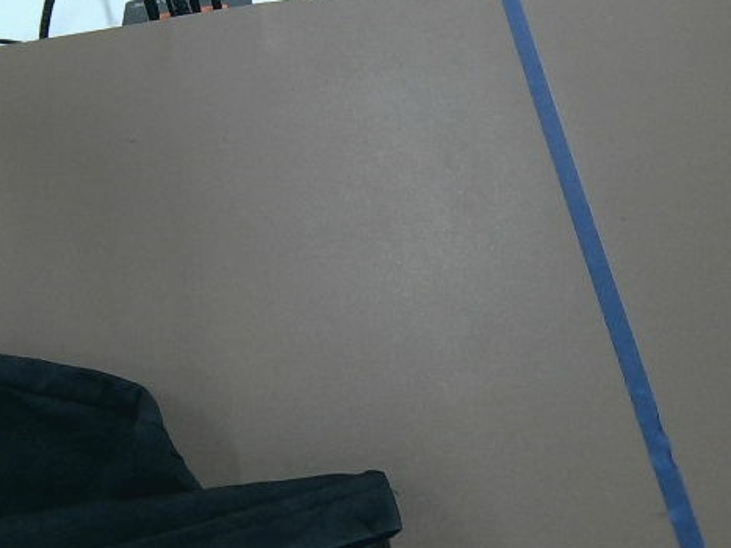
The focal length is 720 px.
The depth of point (489, 346) is 329 millimeters.
Looking through the camera, point (554, 473) is about 305 millimeters away.
Point (432, 365) sits 325 millimeters from the camera.
From where the picture was taken, point (518, 431) is about 313 millimeters away.
The distance from the camera to point (299, 165) is 369 millimeters.
The camera depth at point (517, 396) is 319 millimeters.
The distance from the camera to point (700, 27) is 405 millimeters.
As the crow flies, point (517, 396) to point (518, 431) is 15 millimeters.
